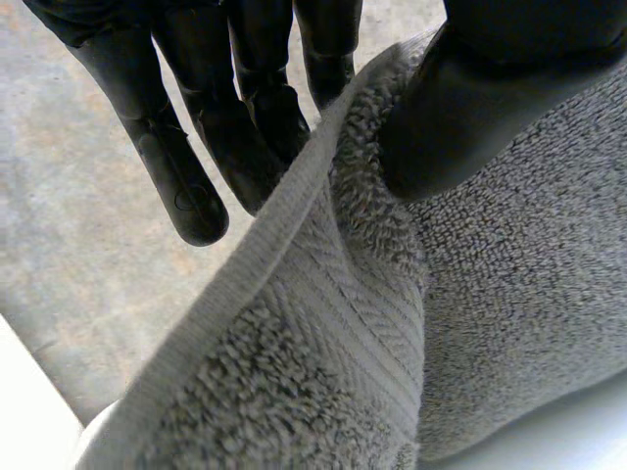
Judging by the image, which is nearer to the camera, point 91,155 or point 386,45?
point 91,155

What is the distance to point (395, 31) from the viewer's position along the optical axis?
748 mm

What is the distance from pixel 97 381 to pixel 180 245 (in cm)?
25.8

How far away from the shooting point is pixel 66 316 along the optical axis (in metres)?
0.599

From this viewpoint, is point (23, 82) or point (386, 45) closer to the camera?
point (23, 82)

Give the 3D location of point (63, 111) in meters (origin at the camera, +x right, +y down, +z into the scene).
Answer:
(-0.377, -0.191, 0.572)

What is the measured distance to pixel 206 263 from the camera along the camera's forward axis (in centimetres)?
66.5

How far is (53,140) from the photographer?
572mm

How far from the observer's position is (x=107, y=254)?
611 millimetres

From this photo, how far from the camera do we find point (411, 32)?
0.760 metres

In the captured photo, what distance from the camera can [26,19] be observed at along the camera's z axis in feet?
1.797

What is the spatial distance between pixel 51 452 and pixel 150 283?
258mm

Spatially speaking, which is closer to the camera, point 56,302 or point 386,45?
point 56,302

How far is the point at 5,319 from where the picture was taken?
574mm

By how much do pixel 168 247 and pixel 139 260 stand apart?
49 mm

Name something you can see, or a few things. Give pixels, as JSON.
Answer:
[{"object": "towel", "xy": [392, 344]}]

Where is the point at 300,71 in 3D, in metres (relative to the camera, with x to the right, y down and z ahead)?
(-0.025, -0.299, 0.688)

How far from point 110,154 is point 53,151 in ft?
0.253
